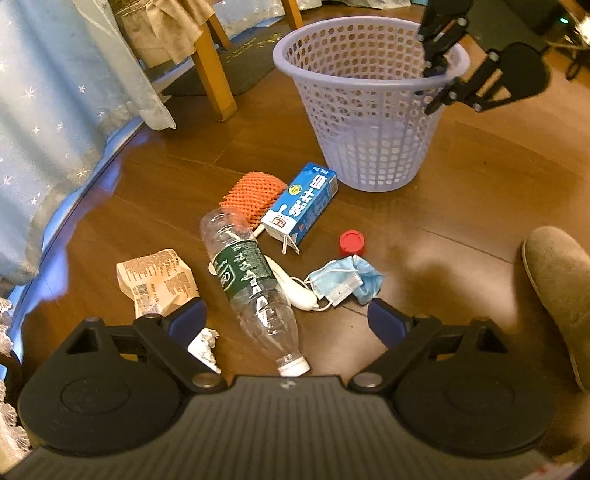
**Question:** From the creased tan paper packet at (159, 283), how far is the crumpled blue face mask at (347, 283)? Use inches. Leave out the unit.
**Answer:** 9

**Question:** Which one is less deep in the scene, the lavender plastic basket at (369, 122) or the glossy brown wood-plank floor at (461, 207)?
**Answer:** lavender plastic basket

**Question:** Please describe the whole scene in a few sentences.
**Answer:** Several pieces of litter lie on a shiny brown wooden floor, including an empty clear bottle, a blue and white box, a face mask and crumpled paper. A pale plastic basket with holes stands behind them, with a black robotic gripper reaching over its rim. A light blue curtain with stars hangs on the left, and part of a tan shoe or slipper shows on the right.

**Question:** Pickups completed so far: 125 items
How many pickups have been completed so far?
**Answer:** 125 items

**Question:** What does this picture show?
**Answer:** It shows a robot's view of scattered rubbish on a wooden floor in front of a pale perforated basket.

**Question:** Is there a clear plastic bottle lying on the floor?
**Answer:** Yes, a clear plastic bottle is lying on the floor.

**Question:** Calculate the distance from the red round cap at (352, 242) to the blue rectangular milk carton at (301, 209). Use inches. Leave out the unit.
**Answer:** 3

